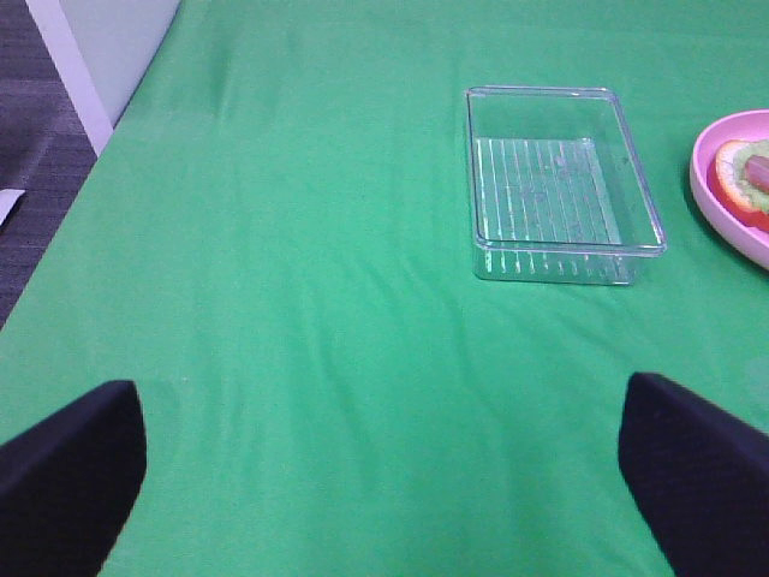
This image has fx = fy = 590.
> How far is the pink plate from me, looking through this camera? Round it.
21in
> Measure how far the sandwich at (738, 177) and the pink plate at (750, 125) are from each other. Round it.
3in
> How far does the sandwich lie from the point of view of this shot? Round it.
20in
